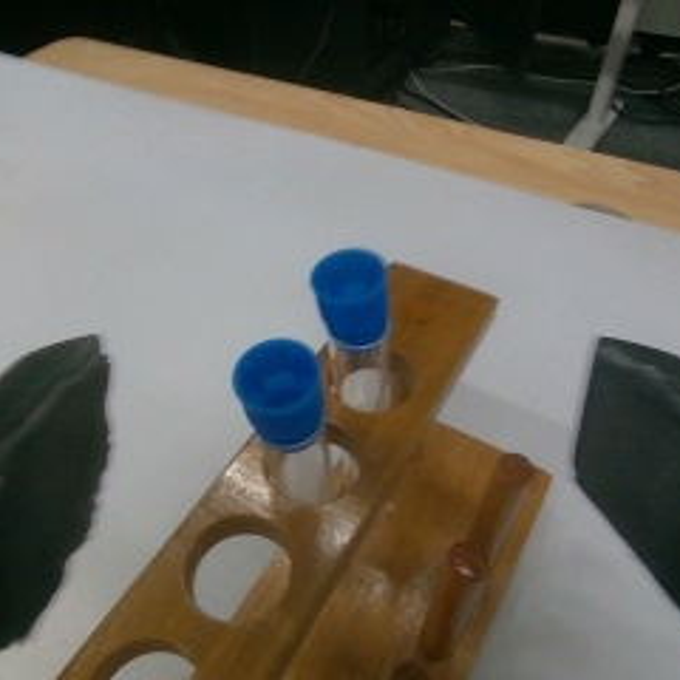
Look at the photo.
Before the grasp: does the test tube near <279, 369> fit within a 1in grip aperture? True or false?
True.
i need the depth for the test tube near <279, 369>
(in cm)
11.4
